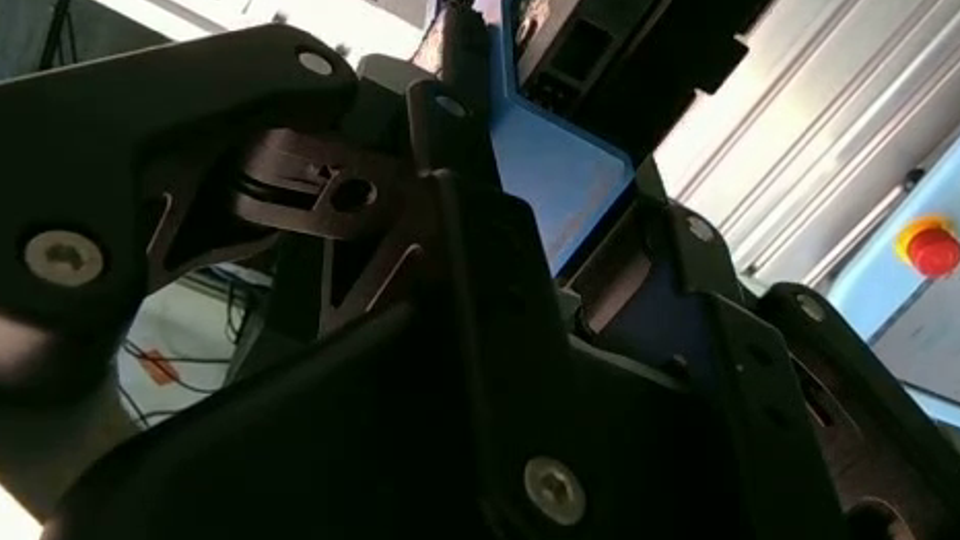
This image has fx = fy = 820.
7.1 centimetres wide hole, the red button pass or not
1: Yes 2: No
1
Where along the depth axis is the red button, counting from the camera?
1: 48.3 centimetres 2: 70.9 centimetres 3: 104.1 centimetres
1
